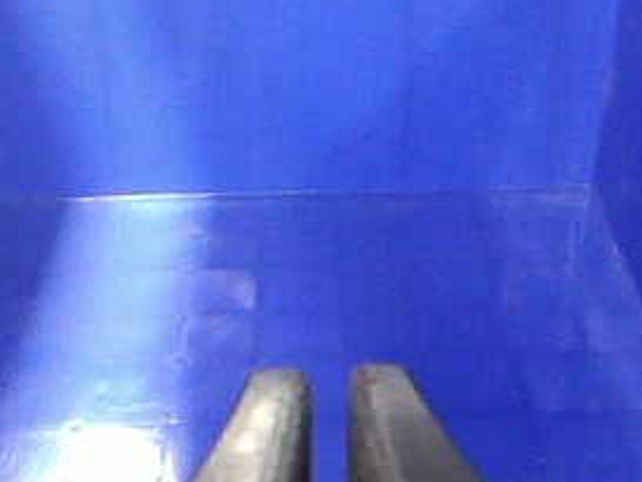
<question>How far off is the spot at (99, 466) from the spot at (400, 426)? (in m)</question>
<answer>approx. 0.312 meters</answer>
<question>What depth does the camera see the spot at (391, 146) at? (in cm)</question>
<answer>approx. 53.3 centimeters</answer>
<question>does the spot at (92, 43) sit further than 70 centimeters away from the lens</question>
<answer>no</answer>
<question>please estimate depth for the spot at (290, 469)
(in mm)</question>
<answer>approx. 96 millimeters</answer>
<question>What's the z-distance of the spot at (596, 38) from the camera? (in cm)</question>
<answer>approx. 50.4 centimeters</answer>
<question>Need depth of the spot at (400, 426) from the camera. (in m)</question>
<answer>approx. 0.103 meters</answer>
